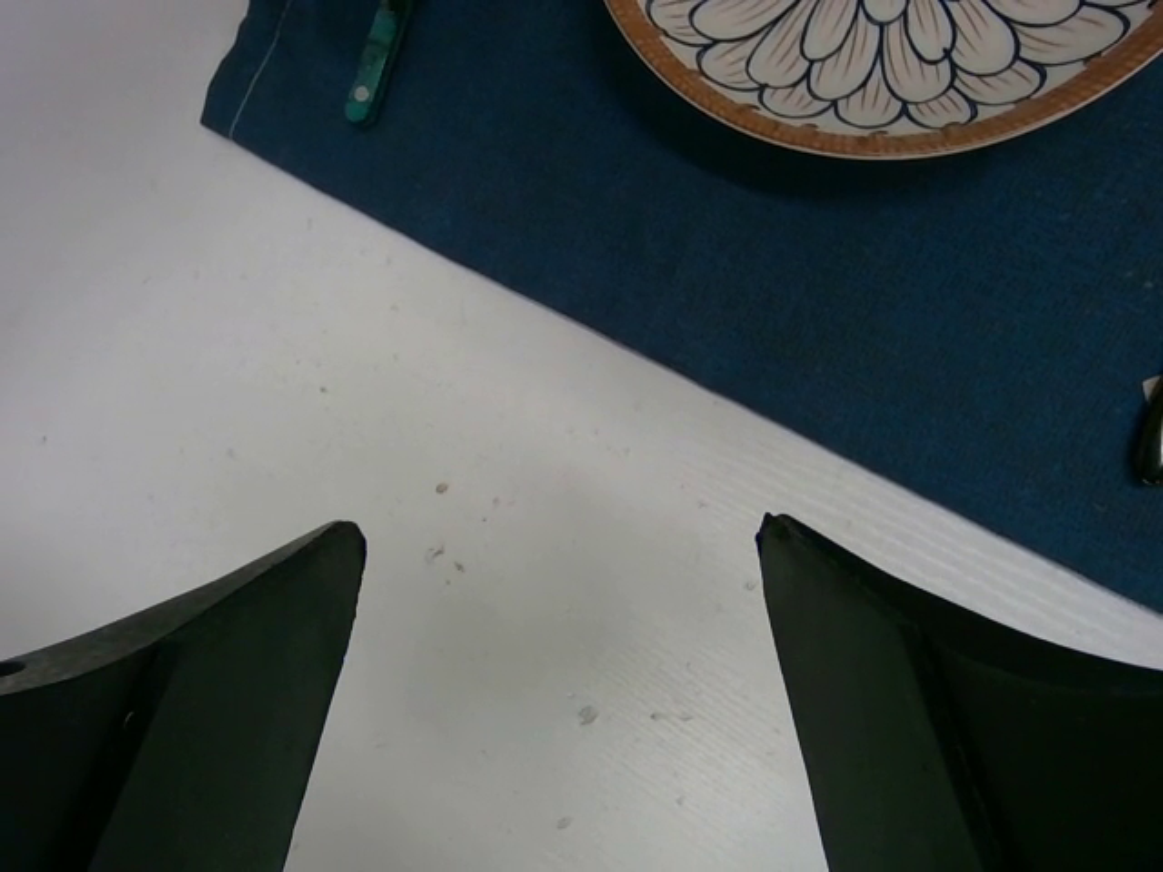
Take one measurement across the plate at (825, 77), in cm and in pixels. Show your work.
Real size ≈ 13.1 cm
Opposite edges: (662, 79), (1123, 79)
Size in pixels = 1123 - 662 = 461 px
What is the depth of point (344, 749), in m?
0.31
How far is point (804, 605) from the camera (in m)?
0.12
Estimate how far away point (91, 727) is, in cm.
6.9
